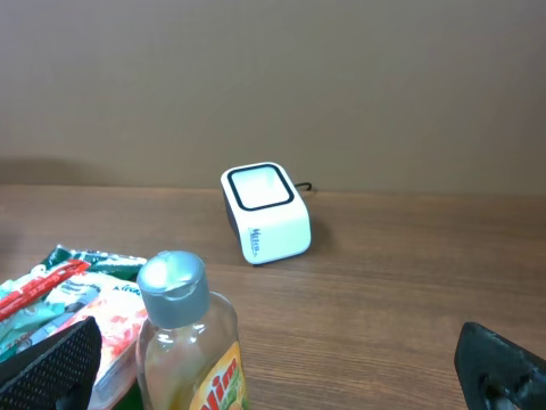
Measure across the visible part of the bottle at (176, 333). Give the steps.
True span ~ 5.0 cm
Opposite edges: (138, 339), (236, 326)
Span in the image = sqrt((236 - 138)**2 + (339 - 326)**2) = 99 px
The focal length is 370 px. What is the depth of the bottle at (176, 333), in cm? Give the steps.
Depth = focal length * true span / span in the image = 370 * 5.0 / 99 = 18.7 cm
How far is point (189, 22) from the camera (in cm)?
56.4
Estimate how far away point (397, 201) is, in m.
0.587
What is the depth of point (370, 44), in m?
0.523
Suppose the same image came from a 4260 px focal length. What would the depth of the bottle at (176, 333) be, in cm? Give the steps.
Depth = focal length * true span / span in the image = 4260 * 5.0 / 99 = 215.2 cm
